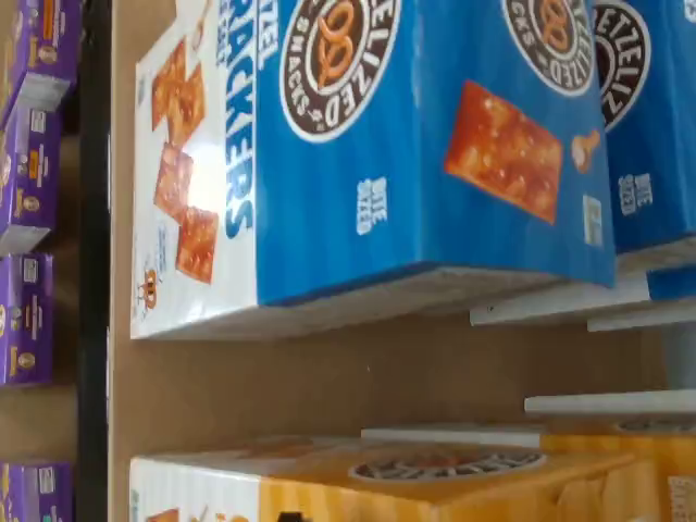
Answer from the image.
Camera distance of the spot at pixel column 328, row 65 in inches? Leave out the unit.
7.3
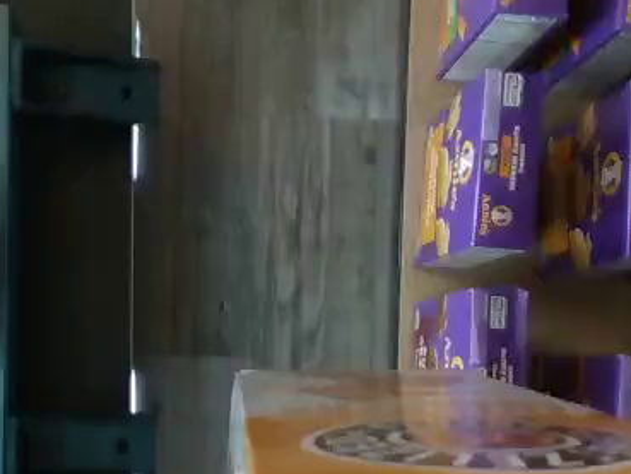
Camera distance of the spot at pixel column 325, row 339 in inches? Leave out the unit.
41.5
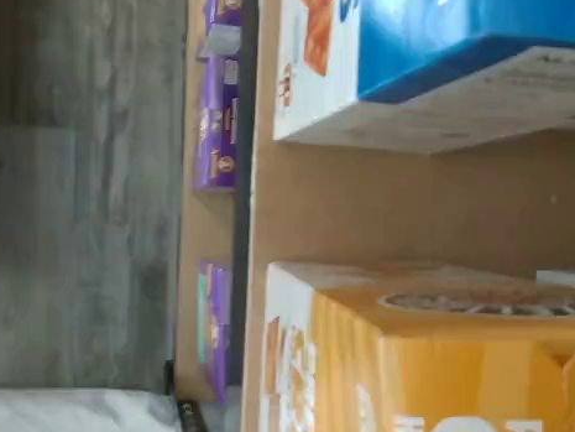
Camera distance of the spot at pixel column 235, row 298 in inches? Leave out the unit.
15.1
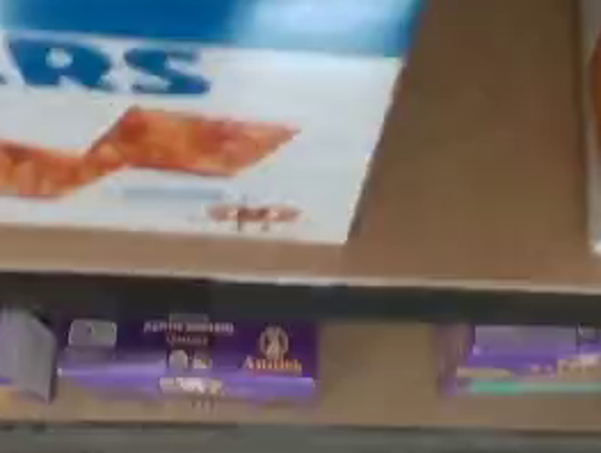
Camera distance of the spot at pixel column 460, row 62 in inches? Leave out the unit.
12.3
